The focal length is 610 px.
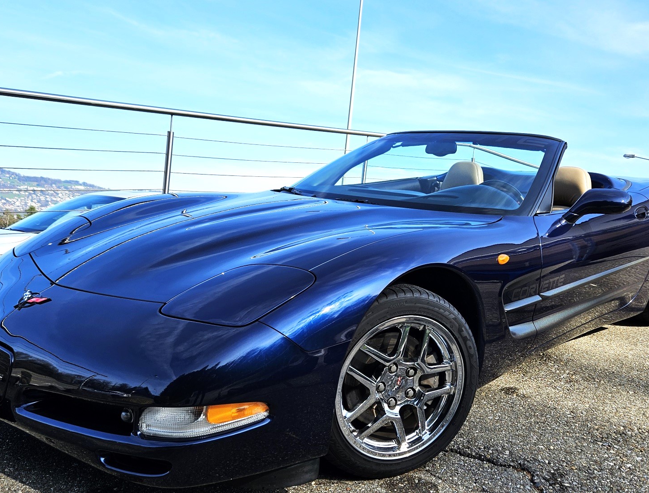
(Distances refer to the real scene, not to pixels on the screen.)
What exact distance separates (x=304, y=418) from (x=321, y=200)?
1.38 m

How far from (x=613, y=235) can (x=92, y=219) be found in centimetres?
255

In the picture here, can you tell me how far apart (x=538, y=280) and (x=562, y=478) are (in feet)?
2.72

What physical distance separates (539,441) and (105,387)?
1607 millimetres

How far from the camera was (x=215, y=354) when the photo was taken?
5.21 ft

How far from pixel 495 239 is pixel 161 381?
4.68ft

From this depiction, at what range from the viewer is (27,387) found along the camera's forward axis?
5.58ft

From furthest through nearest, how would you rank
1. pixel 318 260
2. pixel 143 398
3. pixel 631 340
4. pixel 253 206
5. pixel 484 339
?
pixel 631 340 > pixel 253 206 > pixel 484 339 > pixel 318 260 > pixel 143 398

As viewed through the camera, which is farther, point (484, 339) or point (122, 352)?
point (484, 339)

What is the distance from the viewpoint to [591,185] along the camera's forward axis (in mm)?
3699

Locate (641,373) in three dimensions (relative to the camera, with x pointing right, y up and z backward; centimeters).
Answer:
(166, -66, -315)

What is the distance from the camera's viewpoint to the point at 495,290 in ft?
7.61

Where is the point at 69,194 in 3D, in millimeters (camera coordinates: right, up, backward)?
(-2191, 444, -5233)

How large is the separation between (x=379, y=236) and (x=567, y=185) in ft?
5.49

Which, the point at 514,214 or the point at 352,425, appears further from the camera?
the point at 514,214

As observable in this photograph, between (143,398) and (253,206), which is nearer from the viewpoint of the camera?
(143,398)

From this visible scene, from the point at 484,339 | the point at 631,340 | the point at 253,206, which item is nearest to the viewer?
the point at 484,339

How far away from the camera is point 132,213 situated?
9.17ft

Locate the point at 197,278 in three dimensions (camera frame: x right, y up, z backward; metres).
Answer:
(-0.40, -0.10, -1.90)

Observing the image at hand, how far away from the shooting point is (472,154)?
3.17 meters

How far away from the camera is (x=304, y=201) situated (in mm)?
2845

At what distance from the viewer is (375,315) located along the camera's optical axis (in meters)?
1.87

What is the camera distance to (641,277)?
11.6ft
